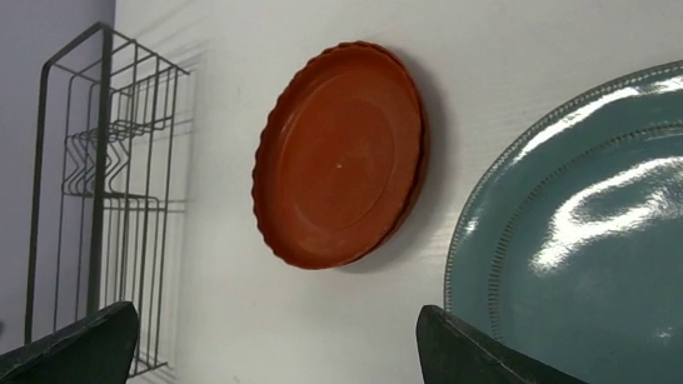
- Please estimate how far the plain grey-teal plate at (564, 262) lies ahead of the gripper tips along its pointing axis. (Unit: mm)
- I'd say 86 mm.
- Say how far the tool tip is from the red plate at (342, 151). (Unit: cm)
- I estimate 26.7 cm.
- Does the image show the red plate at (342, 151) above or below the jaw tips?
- The red plate at (342, 151) appears above the jaw tips in the image.
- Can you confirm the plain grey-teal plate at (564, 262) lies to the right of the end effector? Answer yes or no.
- yes
